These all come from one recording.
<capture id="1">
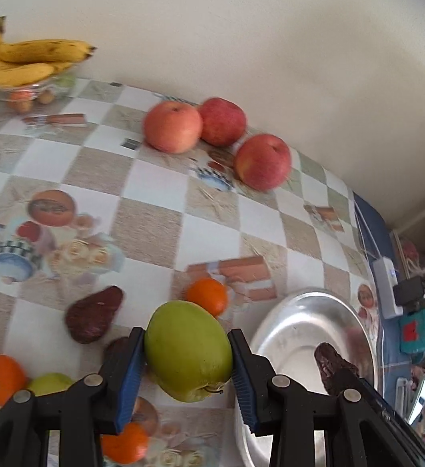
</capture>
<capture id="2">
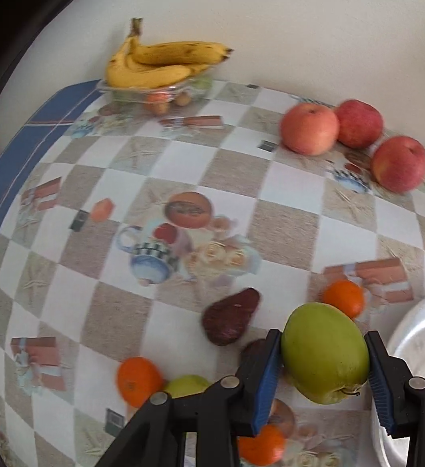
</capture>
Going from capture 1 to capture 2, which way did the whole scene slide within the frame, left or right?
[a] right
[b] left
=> [a]
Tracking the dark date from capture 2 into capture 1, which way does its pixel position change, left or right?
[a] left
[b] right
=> [a]
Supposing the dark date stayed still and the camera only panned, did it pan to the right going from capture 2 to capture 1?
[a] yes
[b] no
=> [a]
